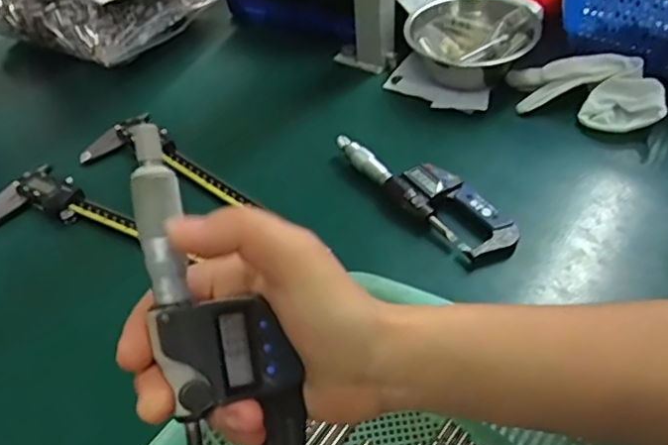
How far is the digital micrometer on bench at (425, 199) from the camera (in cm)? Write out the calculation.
Endpoints: (343, 134), (494, 257)
Actual span ≈ 16.2 cm
Apparent span = √((494 - 343)² + (257 - 134)²) = 195 px
Focal length ≈ 570 px
Depth = focal length × actual span / apparent span = 570 × 16.2 / 195 = 47.4 cm
